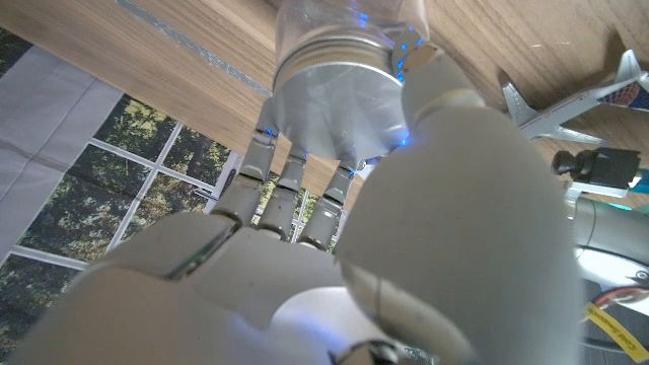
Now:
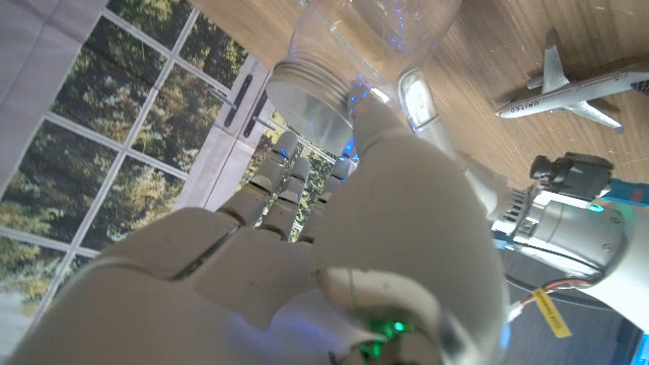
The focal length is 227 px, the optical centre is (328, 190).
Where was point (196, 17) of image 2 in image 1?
[179, 130]
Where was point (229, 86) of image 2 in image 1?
[213, 183]
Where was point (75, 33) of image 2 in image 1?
[59, 164]
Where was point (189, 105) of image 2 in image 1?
[172, 209]
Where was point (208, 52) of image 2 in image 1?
[191, 156]
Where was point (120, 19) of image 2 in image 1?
[106, 144]
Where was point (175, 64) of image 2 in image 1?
[159, 173]
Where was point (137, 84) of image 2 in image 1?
[118, 199]
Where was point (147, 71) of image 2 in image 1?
[130, 184]
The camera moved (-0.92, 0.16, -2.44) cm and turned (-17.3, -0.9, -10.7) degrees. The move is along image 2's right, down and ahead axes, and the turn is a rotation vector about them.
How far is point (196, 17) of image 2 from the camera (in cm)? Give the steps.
Same point in image 1: (179, 130)
Lens distortion: small, but non-square pixels can throw off triangulation
Depth: about 46.0 cm
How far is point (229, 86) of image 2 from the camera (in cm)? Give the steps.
Same point in image 1: (213, 183)
Lens distortion: small, but non-square pixels can throw off triangulation
Depth: about 50.1 cm
